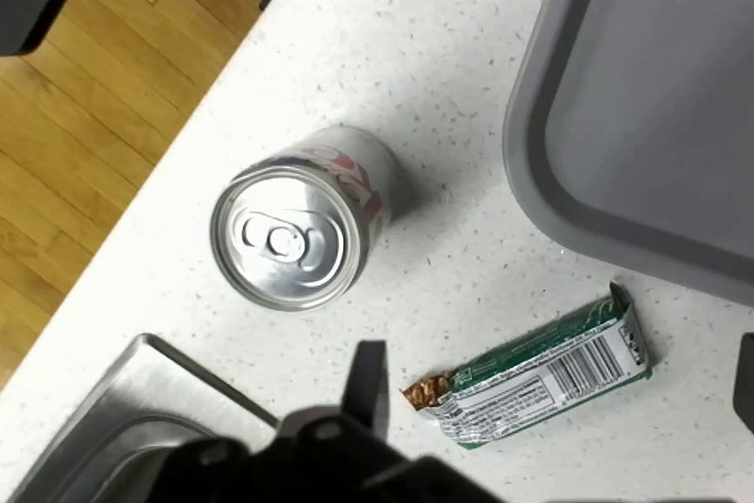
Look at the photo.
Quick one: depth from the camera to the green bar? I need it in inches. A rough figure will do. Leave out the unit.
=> 13
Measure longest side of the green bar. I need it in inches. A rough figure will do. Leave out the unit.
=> 5
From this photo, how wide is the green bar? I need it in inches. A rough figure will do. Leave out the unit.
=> 2
